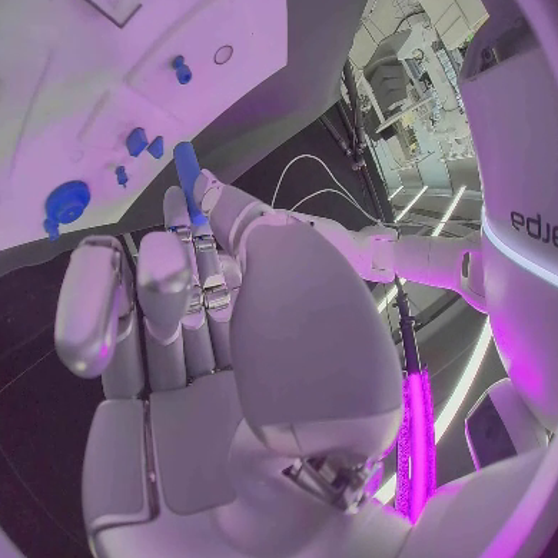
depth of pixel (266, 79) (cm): 23.4
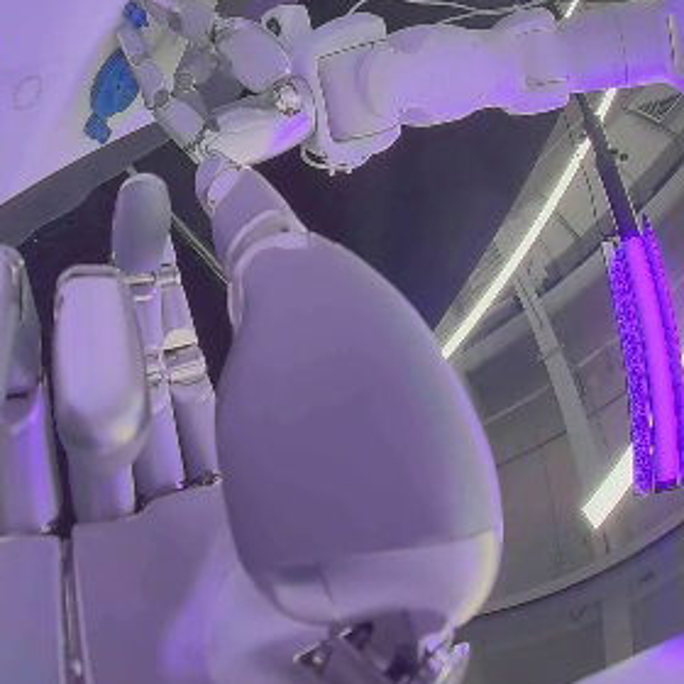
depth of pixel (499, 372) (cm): 289.5
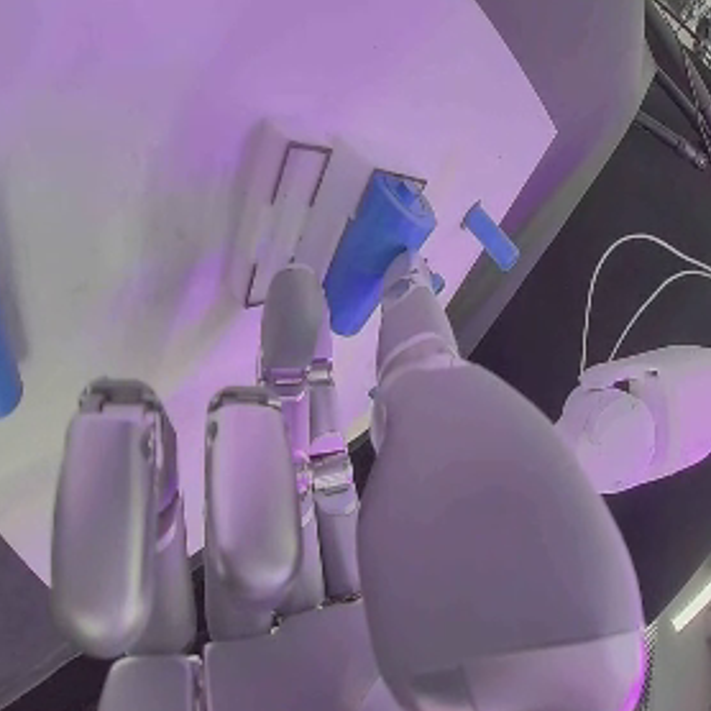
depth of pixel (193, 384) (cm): 15.4
